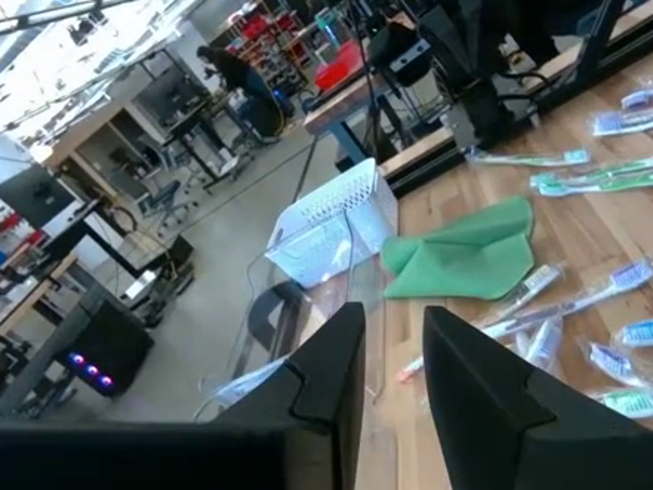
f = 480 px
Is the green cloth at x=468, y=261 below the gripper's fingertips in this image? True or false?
False

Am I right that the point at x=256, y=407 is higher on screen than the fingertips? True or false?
False

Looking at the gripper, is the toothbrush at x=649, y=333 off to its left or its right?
Right

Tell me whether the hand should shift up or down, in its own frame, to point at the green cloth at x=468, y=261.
Down

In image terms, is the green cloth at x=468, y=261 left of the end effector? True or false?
False

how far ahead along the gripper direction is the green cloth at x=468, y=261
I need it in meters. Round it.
Approx. 0.41 m

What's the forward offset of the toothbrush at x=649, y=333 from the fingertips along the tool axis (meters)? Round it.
Approx. 0.21 m

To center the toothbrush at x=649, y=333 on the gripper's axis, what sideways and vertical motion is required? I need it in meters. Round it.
Right 0.21 m; down 0.12 m

